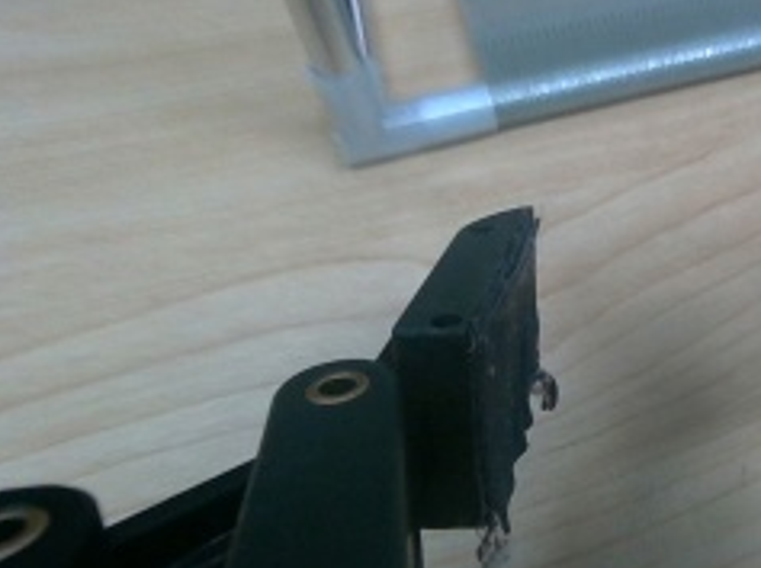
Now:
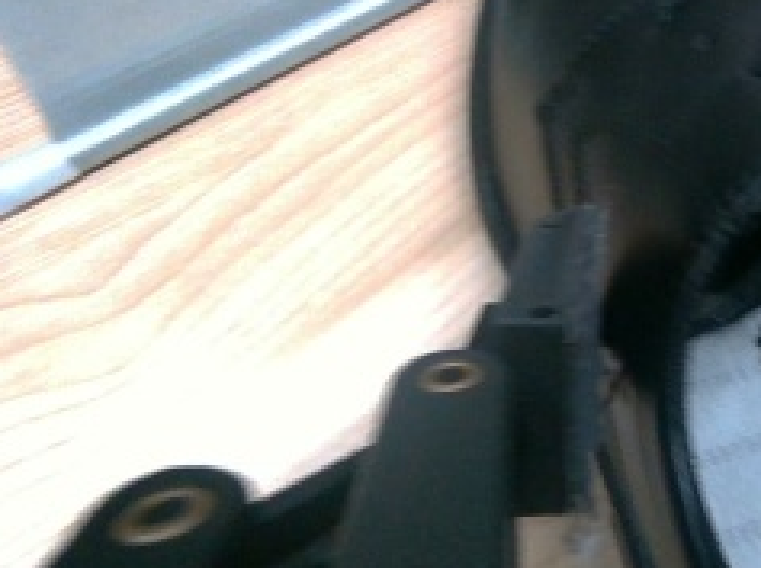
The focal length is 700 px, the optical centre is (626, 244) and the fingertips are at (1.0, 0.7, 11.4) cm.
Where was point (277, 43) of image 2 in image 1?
[737, 38]
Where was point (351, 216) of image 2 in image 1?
out of view
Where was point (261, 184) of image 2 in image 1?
[690, 199]
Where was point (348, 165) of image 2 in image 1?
out of view
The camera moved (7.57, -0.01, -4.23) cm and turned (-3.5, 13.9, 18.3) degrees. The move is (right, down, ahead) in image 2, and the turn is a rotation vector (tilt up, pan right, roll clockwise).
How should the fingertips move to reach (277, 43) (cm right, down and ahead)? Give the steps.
Match in image 1: (737, 38)
Lens distortion: small
Without the rotation = (737, 38) rotated by (3.5, -13.9, -18.3) degrees = (491, -7)
Disparity in x = 491 − 277 = 214 px
Pixels from centre = 491 − 626 = -135 px
Depth = (focal length × move right − pixels from centre × move ahead) ÷ disparity = (700 × 7.57 − (-135) × (-4.23)) ÷ 214 = (5299 − 571.05) ÷ 214 = 4727.95 ÷ 214 = 22.1 cm
Right of the camera = (x − centre x) × depth ÷ focal length = (277 − 626) × 22.1 ÷ 700 = -11.0 cm
Down from the camera = (y − centre y) × depth ÷ focal length = (43 − 244) × 22.1 ÷ 700 = -6.3 cm
Offset = (right, down, depth) − fingertips = (-11.0, -6.3, 22.1) − (1.0, 0.7, 11.4) = (-12.0, -7.0, 10.7) cm
Is that point where the fingertips would close? no
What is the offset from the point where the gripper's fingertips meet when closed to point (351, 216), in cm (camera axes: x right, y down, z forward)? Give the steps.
Match in image 1: out of view, so can't triangulate
Depth by eye ≈ 19.6 cm
Right of the camera = (x − centre x) × depth ÷ focal length = (351 − 626) × 19.6 ÷ 700 = -7.7 cm
Down from the camera = (y − centre y) × depth ÷ focal length = (216 − 244) × 19.6 ÷ 700 = -0.8 cm
Offset = (right, down, depth) − fingertips = (-7.7, -0.8, 19.6) − (1.0, 0.7, 11.4) = (-8.7, -1.5, 8.2) cm
Is that point where the fingertips would close? no
